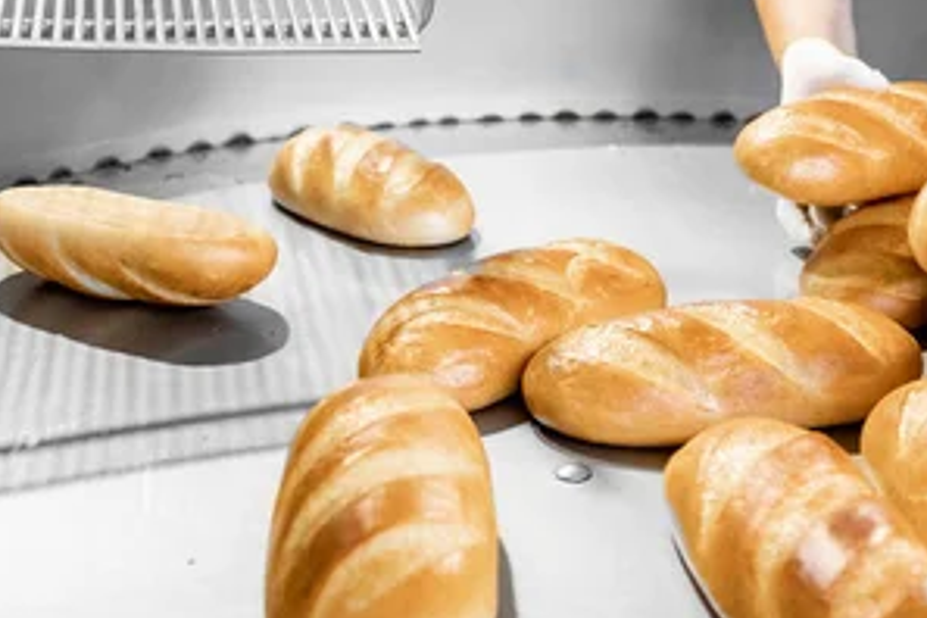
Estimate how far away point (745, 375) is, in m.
1.058
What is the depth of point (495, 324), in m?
1.132
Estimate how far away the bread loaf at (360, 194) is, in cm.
139.0
